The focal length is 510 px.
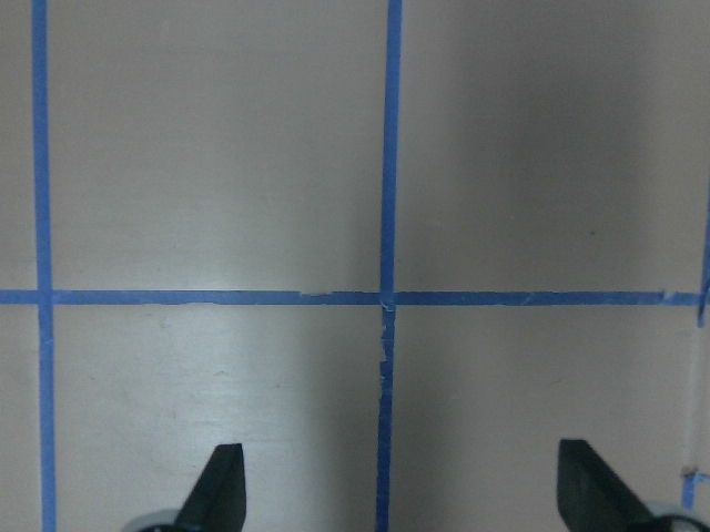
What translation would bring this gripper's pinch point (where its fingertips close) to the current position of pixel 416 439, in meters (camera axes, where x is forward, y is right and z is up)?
(0.227, 0.031, -0.073)

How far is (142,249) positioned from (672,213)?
39.5 cm

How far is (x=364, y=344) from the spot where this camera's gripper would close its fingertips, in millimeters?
213

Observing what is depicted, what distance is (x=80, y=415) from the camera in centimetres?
34.8

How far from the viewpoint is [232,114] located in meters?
0.343

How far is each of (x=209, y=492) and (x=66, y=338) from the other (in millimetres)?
276

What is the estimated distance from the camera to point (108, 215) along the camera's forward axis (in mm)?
338

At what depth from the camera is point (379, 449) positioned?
38.4 cm

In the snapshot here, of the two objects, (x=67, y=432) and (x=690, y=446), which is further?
(x=690, y=446)

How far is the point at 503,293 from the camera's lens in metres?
0.385

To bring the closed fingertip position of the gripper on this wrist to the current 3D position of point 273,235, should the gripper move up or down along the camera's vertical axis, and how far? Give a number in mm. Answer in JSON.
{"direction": "up", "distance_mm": 79}

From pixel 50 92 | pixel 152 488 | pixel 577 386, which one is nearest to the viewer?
pixel 50 92

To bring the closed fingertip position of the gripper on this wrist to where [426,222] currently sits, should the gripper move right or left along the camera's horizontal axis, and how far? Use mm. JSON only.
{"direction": "right", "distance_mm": 36}

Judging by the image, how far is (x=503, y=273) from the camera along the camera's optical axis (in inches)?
15.10

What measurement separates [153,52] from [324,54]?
0.111 m

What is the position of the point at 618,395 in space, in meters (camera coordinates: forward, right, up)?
(0.410, 0.207, -0.104)

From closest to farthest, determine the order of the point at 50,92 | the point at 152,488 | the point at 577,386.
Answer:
the point at 50,92 < the point at 152,488 < the point at 577,386

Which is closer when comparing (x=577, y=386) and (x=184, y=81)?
(x=184, y=81)

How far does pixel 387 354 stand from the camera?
377mm

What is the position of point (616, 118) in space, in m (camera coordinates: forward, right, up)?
(0.384, 0.192, 0.110)

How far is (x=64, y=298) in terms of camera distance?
339 mm

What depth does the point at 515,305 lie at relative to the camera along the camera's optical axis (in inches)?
15.27

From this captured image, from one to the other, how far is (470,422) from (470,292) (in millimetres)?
102

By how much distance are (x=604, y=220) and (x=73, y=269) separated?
14.98 inches

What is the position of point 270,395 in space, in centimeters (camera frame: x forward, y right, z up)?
(36.7, -6.4, -9.3)

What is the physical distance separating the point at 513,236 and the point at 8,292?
1.144ft

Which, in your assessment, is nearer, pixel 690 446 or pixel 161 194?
pixel 161 194
